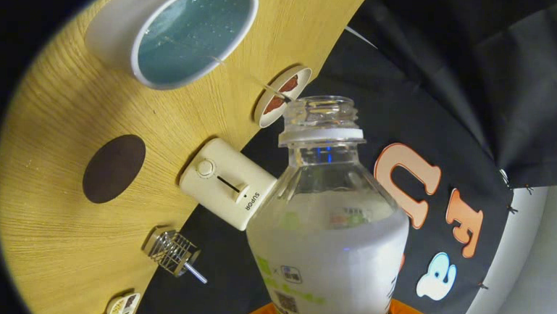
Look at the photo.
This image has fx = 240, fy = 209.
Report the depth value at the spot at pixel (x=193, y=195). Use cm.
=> 38.6 cm
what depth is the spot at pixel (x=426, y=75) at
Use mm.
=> 830 mm
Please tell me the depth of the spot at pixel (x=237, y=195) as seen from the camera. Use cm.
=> 39.1 cm
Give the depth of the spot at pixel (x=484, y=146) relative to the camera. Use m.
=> 0.904 m
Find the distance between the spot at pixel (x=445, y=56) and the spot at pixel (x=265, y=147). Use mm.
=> 806 mm
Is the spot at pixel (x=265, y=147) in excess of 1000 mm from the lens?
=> no
